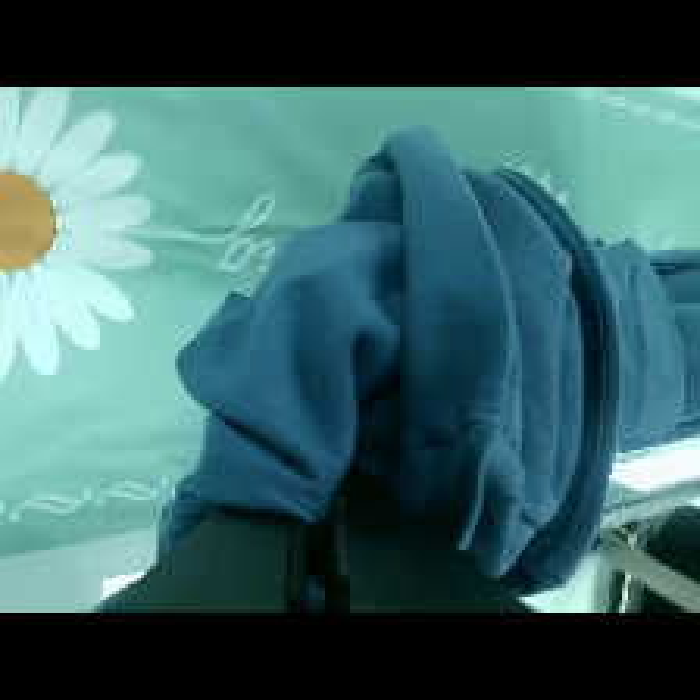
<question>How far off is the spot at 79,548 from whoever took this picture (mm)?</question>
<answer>305</answer>
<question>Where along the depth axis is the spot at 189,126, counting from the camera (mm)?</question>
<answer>323</answer>
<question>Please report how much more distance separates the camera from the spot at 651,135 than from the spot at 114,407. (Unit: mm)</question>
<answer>242</answer>
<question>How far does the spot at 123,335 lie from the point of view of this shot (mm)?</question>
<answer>309</answer>
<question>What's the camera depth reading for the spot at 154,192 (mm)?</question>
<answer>314</answer>
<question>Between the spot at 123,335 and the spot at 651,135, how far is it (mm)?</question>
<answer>431</answer>
